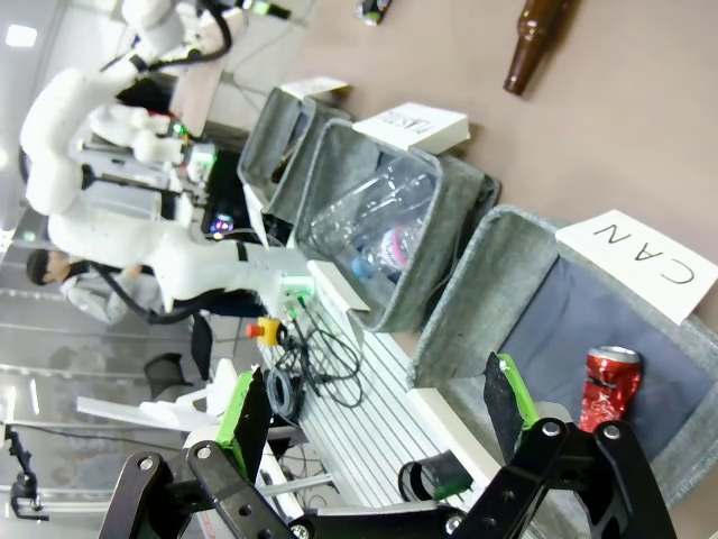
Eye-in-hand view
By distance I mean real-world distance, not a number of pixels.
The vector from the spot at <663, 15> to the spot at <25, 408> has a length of 405.4 cm.
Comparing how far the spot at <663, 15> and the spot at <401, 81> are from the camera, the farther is the spot at <401, 81>.
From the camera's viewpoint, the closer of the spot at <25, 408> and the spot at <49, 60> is the spot at <25, 408>.
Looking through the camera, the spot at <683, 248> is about 26.4 cm away.
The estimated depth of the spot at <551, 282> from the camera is 39.7 cm.
